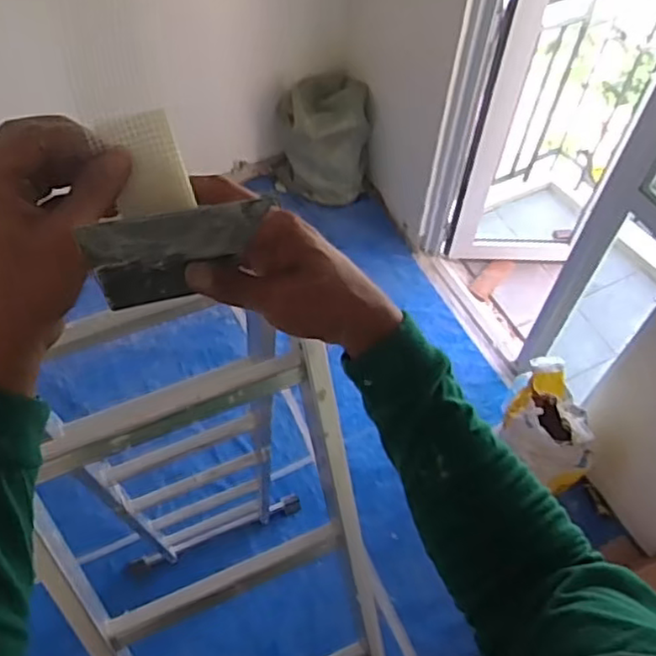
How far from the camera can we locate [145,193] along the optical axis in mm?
399

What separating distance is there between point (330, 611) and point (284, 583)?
163 mm

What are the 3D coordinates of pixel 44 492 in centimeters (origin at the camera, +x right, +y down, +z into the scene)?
(-88.0, 51.3, 203.0)

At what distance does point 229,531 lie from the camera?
2141 mm

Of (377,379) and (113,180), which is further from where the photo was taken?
(377,379)

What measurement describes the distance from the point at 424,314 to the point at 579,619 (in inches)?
86.87

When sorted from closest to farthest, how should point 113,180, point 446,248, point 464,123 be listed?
point 113,180 < point 464,123 < point 446,248

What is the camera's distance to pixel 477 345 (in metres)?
2.53

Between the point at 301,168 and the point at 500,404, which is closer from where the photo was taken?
the point at 500,404

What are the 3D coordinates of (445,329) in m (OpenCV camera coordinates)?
(0.463, 0.008, 2.605)

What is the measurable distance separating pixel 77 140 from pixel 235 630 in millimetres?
1896

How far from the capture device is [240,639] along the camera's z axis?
1.96m

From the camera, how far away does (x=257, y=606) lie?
197.8 cm

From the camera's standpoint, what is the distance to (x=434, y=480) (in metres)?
0.45

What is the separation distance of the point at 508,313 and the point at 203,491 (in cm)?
149.8

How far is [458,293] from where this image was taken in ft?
8.99

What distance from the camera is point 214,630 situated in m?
1.96

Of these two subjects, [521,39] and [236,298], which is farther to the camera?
[521,39]

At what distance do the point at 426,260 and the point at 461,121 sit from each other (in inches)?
26.88

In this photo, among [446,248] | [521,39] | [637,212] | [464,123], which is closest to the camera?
[637,212]

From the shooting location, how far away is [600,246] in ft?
6.57

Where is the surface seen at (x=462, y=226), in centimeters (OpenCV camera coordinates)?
(56.2, -41.9, 276.9)

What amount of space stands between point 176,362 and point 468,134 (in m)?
1.38
